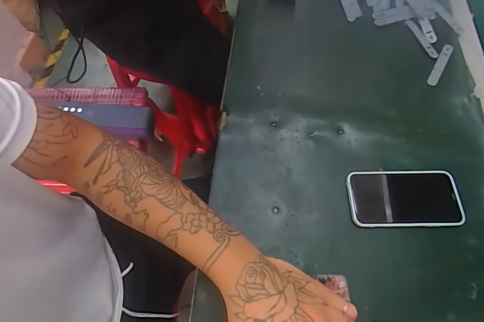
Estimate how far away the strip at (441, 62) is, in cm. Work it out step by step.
Edge pixels: (449, 44), (430, 86)
Real size across the view ≈ 7.7 cm
Size in pixels = sqrt((449 - 430)^2 + (86 - 44)^2) = 46 px
Focal length ≈ 290 px
Depth = focal length * real size / size in pixels = 290 * 7.7 / 46 = 48.5 cm
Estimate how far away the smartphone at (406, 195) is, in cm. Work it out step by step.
Edge pixels: (348, 199), (460, 197)
Real size across the view ≈ 15.1 cm
Size in pixels = sqrt((460 - 348)^2 + (199 - 197)^2) = 112 px
Depth = focal length * real size / size in pixels = 290 * 15.1 / 112 = 39.1 cm
